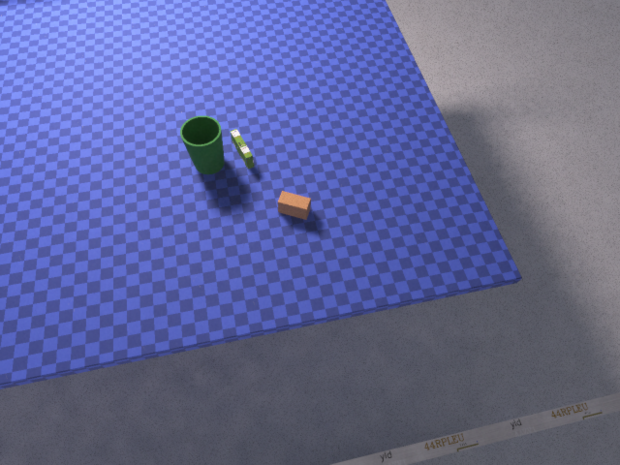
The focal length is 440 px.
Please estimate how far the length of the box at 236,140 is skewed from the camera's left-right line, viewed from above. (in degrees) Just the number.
62
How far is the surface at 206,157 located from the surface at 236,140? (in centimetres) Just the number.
9.6
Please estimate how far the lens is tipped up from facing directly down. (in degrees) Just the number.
29
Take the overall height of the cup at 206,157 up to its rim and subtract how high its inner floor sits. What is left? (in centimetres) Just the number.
10.7
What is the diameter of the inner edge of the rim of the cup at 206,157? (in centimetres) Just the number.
7.9
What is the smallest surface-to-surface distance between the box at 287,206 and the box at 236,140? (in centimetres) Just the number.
12.0
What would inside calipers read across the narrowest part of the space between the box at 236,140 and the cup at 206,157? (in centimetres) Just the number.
3.4
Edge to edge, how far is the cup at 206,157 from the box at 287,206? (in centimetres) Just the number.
16.8
